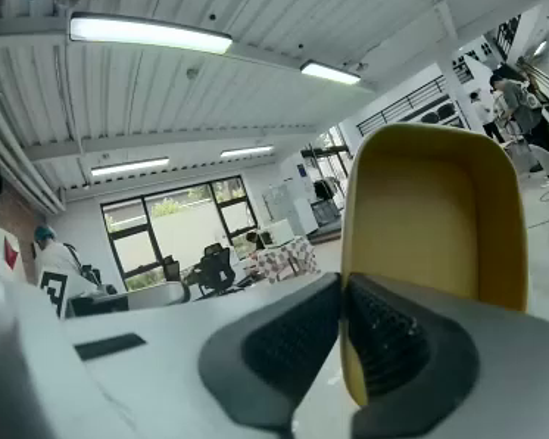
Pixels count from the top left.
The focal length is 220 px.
I want to know how far pixel 537,201 is from the camera. Answer: 1.35 m
Which is further into the scene, pixel 336,240 or pixel 270,59? Answer: pixel 336,240
is pixel 420,65 closer than 1 m to the camera Answer: no
Would you say pixel 446,117 sits under 1 m away from the camera? Answer: no
Pixel 537,201 from pixel 420,65, distance? Answer: 3.34 m
camera to pixel 339,6 distance pls Answer: 1.61 m
